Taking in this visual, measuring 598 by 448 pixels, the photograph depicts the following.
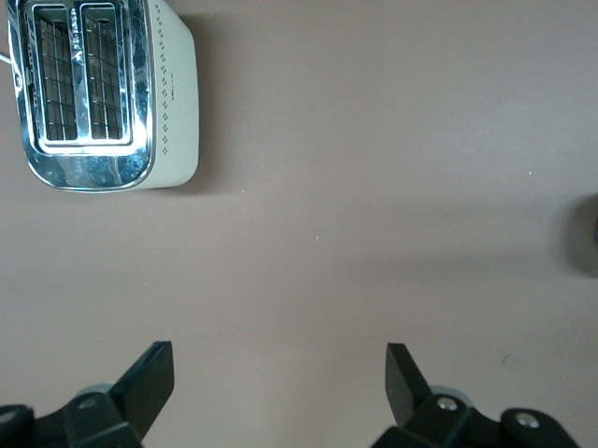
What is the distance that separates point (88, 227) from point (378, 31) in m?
0.554

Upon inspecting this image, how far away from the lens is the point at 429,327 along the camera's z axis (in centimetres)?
59.3

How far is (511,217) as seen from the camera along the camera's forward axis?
56.3 centimetres

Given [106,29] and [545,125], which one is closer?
[106,29]

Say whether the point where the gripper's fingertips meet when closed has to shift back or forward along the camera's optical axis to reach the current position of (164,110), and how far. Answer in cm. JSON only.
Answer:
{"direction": "forward", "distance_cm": 25.7}

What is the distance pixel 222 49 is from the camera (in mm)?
546

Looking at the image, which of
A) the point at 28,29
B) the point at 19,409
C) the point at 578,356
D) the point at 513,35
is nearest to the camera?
the point at 19,409

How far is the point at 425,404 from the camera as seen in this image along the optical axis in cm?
10.6

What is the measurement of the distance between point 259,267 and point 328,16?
399 millimetres

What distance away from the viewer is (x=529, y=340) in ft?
1.933

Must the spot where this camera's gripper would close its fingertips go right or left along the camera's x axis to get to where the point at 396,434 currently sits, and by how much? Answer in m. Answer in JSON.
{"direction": "right", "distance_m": 0.033}

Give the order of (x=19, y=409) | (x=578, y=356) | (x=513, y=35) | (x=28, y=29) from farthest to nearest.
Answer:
1. (x=578, y=356)
2. (x=513, y=35)
3. (x=28, y=29)
4. (x=19, y=409)

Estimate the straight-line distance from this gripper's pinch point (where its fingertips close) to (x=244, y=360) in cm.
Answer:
48.7

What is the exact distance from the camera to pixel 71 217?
23.34 inches

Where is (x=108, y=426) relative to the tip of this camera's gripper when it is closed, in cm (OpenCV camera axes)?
(-3.9, -1.2, -7.3)

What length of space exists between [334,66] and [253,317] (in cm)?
41.8

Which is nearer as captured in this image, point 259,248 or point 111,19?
point 111,19

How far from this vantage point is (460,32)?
1.738 ft

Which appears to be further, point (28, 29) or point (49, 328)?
point (49, 328)

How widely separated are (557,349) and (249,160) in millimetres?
589

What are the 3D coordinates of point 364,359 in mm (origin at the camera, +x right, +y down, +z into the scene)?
(105, 221, 605)

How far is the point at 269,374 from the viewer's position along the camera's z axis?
0.616m

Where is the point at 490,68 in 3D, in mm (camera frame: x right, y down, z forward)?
(280, -238, 535)

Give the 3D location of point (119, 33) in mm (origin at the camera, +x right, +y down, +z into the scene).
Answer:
(-195, -208, 382)

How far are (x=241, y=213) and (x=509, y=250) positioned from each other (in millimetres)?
430

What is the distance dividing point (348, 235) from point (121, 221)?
1.216 feet

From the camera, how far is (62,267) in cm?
60.6
